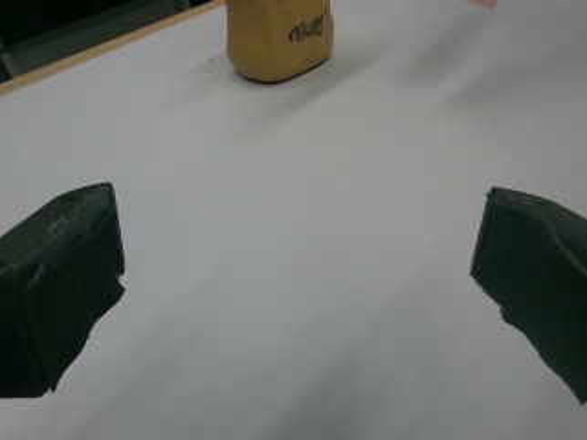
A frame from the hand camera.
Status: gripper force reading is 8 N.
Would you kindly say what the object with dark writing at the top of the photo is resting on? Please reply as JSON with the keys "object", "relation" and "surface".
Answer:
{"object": "yellowish-brown item", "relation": "on", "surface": "white tabletop"}
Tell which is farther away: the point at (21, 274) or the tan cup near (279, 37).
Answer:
The tan cup near (279, 37)
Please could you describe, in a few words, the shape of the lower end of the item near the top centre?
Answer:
Rounded, with a flattish bottom
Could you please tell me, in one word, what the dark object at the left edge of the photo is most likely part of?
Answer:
Gripper
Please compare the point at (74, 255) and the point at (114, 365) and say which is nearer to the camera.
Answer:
The point at (74, 255)
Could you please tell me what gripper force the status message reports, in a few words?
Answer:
It reports 8 N.
